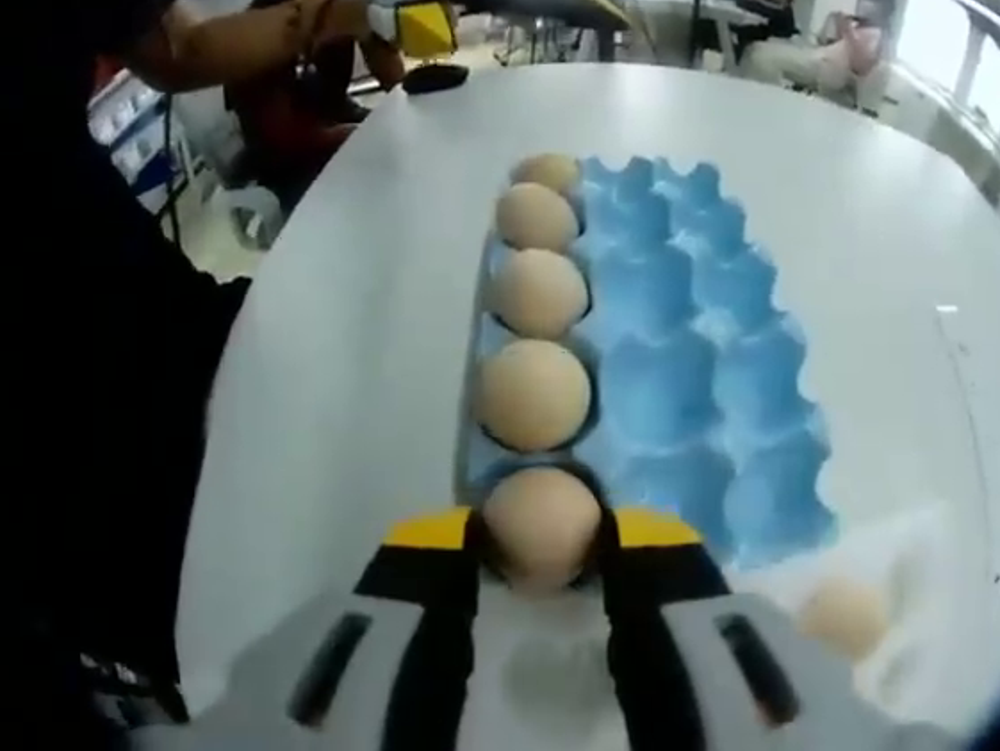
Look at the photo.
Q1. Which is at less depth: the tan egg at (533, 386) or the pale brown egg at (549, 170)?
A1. the tan egg

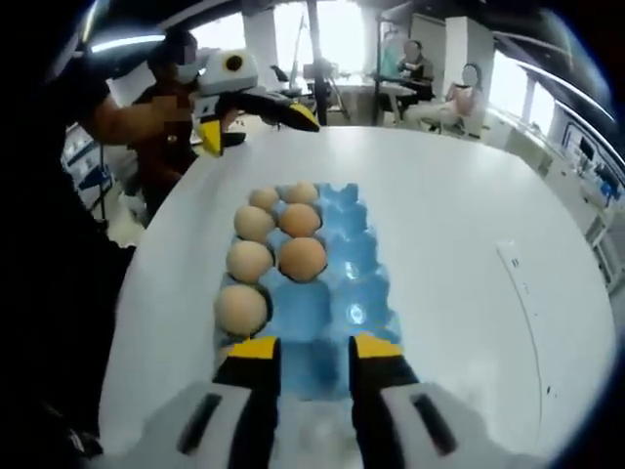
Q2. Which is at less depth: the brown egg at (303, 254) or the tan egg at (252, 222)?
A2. the brown egg

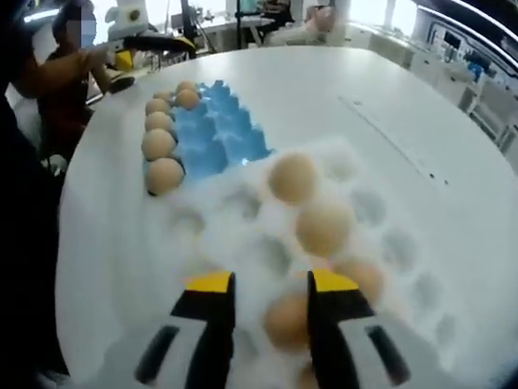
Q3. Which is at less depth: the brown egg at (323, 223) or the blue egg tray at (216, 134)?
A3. the brown egg

